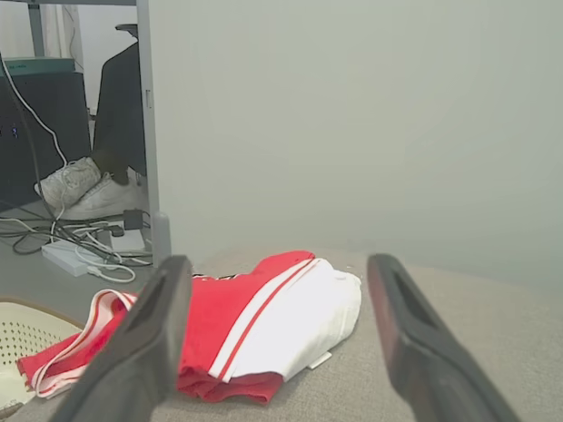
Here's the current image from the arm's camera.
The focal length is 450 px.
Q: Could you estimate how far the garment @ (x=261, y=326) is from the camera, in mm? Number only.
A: 333
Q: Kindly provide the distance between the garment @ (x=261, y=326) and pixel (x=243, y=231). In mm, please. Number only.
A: 629
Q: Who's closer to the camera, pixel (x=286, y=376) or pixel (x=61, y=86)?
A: pixel (x=286, y=376)
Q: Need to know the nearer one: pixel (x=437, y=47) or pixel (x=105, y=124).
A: pixel (x=437, y=47)
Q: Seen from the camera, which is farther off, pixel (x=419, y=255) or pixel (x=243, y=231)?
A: pixel (x=243, y=231)
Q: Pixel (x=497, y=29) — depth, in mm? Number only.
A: 683
